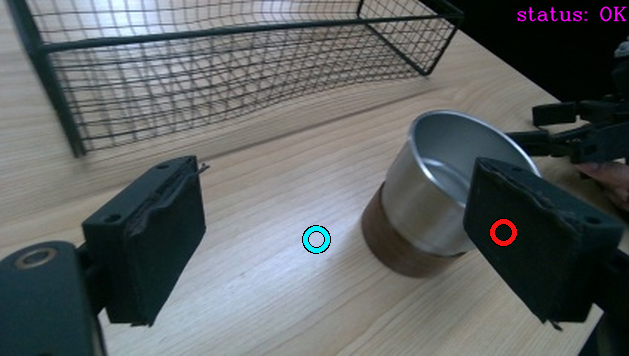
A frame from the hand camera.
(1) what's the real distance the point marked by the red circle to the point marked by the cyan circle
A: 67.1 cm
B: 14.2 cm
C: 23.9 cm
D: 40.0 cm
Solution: B
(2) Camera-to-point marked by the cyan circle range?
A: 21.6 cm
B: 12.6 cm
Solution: A
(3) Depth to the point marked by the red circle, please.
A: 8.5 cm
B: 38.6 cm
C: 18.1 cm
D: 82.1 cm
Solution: A
